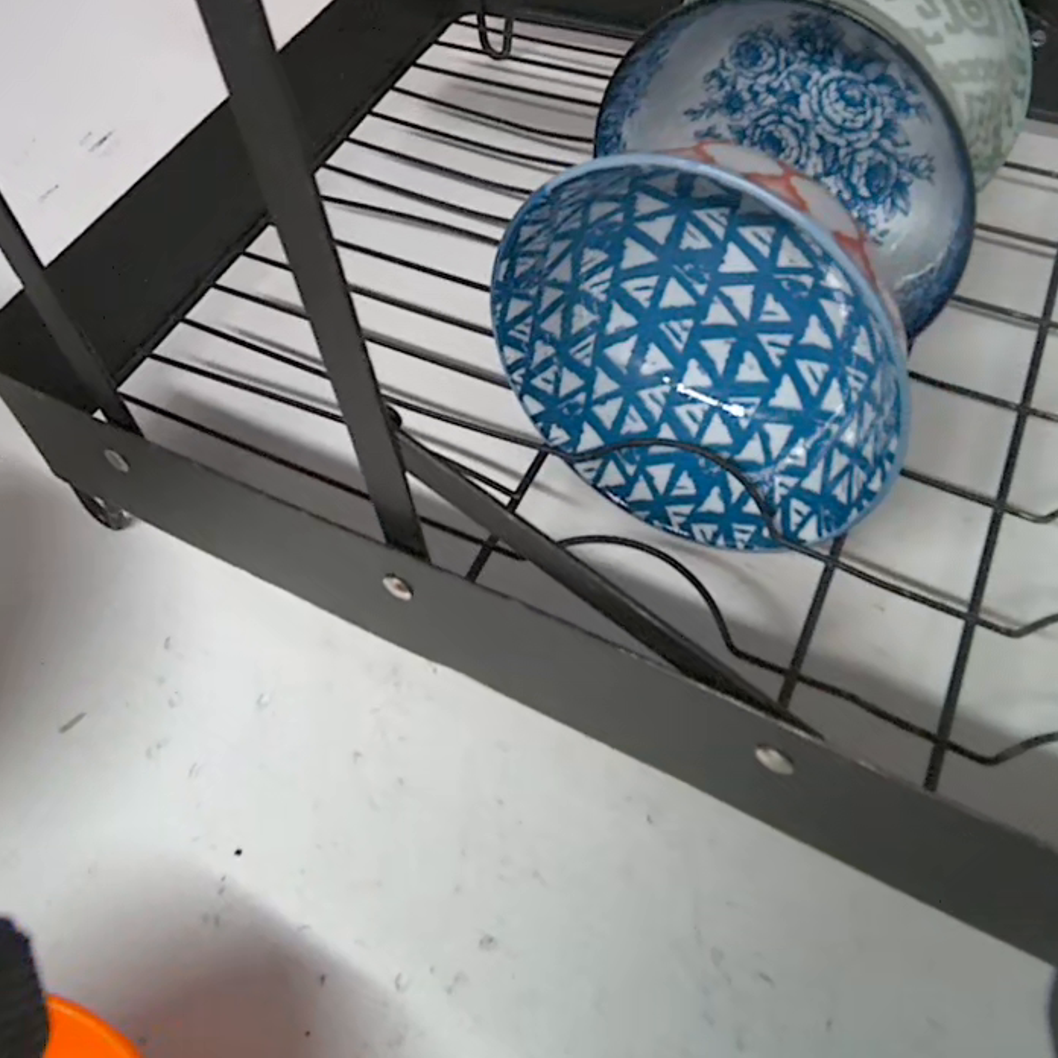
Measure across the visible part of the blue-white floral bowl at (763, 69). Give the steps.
Real size ≈ 10.6 cm
Opposite edges: (643, 35), (971, 227)
Size in pixels = √((971 − 643)² + (227 − 35)²) = 380 px
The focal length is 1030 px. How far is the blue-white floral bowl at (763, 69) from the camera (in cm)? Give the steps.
Distance = focal length × real size ÷ size in pixels = 1030 × 10.6 ÷ 380 = 28.7 cm
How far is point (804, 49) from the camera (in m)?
0.30
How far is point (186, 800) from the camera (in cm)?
28.1
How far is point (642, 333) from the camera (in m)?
0.28
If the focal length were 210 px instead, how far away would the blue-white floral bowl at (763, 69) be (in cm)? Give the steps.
Distance = focal length × real size ÷ size in pixels = 210 × 10.6 ÷ 380 = 5.9 cm
